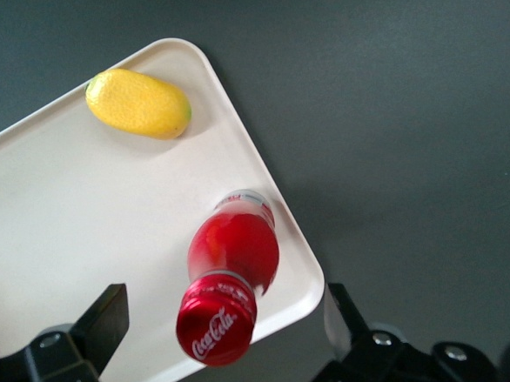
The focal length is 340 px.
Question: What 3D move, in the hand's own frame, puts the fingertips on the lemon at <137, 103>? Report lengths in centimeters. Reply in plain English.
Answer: The three-part move needed to put the fingertips on the lemon at <137, 103> is 7.1 centimeters left, 9.3 centimeters up and 11.0 centimeters forward.

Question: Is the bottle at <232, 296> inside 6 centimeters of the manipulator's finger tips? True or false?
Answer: True

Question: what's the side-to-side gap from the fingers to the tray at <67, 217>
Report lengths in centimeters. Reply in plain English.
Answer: Centering the tool tip on the tray at <67, 217> calls for a sideways translation of 15.0 centimeters left.

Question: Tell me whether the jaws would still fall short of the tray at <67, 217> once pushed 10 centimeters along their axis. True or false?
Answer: True

